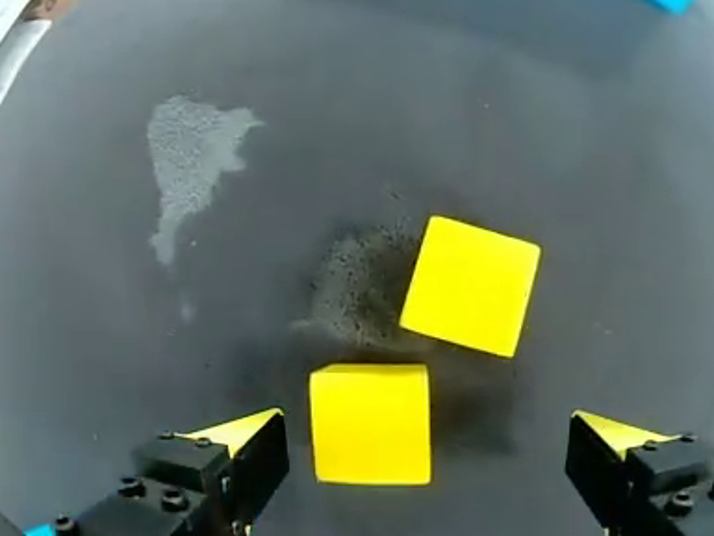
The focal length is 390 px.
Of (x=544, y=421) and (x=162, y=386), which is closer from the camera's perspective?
(x=544, y=421)

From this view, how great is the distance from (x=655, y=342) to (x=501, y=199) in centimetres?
7.9

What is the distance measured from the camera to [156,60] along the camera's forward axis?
164mm

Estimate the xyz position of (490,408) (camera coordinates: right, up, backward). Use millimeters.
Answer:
(42, -46, -116)

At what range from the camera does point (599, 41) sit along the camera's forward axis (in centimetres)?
13.2

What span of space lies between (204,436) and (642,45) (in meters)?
0.234

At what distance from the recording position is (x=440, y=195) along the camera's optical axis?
0.130m

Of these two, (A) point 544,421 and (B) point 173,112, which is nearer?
(A) point 544,421

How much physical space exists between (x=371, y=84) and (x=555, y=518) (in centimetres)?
17.8

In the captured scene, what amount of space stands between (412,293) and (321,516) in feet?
0.291

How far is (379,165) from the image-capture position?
5.30 inches

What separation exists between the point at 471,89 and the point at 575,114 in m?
0.043

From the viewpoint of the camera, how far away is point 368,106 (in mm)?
140

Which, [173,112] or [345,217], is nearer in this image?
[345,217]

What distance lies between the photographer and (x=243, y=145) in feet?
0.474

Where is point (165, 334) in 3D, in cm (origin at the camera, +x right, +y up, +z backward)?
(-7.5, -2.5, -13.7)

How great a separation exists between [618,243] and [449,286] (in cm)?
7.5

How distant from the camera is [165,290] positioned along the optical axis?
14.0cm

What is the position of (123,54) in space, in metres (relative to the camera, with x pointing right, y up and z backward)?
(-0.141, 0.120, -0.171)

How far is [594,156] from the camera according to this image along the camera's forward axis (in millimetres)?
124

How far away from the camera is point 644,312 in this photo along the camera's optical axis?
112mm
